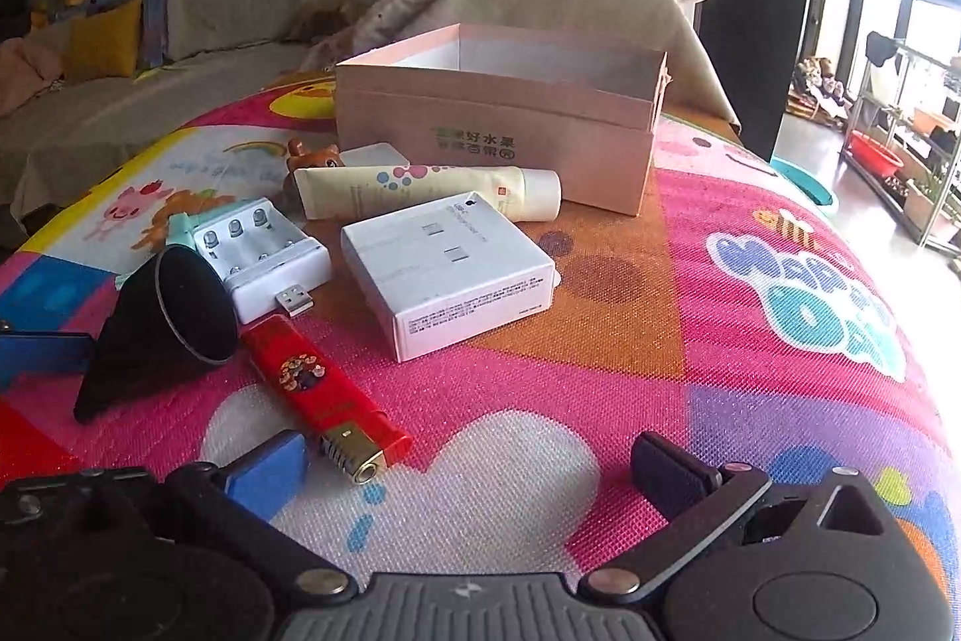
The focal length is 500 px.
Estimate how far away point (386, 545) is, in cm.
12.8
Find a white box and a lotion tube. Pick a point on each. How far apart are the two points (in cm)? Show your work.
White box: pixel (447, 272), depth ≈ 18.3 cm
Lotion tube: pixel (428, 190), depth ≈ 23.2 cm
Difference across the image ≈ 4.6 cm
Depth difference = 23.2 - 18.3 = 4.9 cm
Straight-line distance = √(difference across the image² + depth difference²) = √(4.6² + 4.9²) = 6.7 cm
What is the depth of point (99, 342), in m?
0.15
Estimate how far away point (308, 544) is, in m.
0.13
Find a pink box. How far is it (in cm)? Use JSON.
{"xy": [501, 117], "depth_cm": 25.8}
